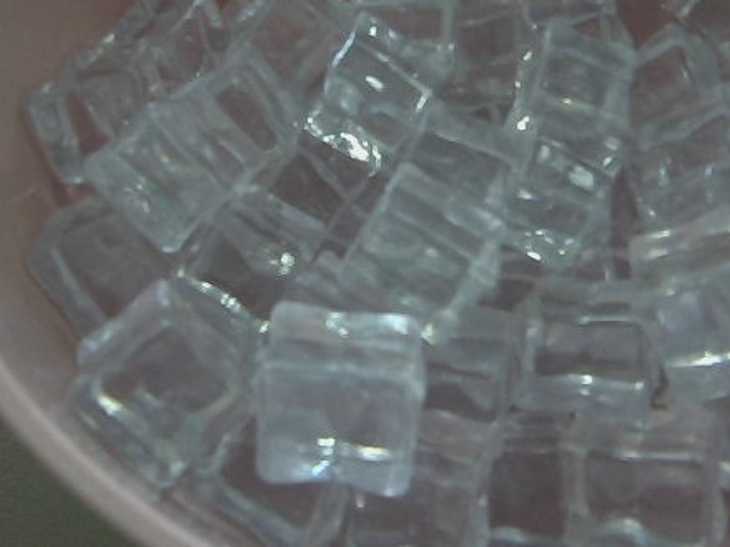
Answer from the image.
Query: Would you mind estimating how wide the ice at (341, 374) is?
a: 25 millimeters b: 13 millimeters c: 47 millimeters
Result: a
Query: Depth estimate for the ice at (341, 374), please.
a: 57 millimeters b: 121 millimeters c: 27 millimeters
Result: b
